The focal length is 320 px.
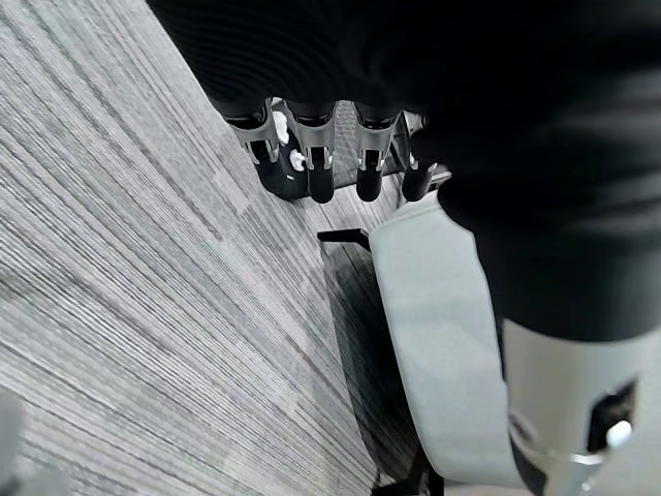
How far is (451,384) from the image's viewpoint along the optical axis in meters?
0.534

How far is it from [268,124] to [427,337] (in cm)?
49.2

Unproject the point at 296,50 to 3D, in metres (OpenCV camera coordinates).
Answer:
(-0.009, -0.046, 0.069)

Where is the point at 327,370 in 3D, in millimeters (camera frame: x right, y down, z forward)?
(-20, 211, 658)

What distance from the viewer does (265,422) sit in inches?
19.39

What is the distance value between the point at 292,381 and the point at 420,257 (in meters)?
0.309

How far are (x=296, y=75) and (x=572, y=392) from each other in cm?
9.1

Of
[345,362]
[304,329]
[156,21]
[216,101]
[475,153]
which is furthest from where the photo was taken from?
[345,362]

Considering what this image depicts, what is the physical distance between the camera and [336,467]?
0.622 m

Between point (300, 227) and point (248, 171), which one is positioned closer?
point (248, 171)

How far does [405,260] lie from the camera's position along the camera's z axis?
578 mm

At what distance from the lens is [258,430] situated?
47.7 cm

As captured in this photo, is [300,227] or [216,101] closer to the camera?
[216,101]

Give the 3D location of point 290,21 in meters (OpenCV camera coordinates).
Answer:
(-0.009, -0.048, 0.063)

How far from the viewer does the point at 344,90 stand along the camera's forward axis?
0.261 ft

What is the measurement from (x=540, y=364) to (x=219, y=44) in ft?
0.318

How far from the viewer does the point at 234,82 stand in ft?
0.268

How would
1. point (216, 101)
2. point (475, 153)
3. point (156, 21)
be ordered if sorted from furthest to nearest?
point (156, 21)
point (216, 101)
point (475, 153)

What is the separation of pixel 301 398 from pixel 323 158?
1.626ft

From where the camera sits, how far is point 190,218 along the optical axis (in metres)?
0.436

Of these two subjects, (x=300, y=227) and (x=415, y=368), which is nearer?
(x=415, y=368)

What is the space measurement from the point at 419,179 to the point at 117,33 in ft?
1.498

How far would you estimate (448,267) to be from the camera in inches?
21.46
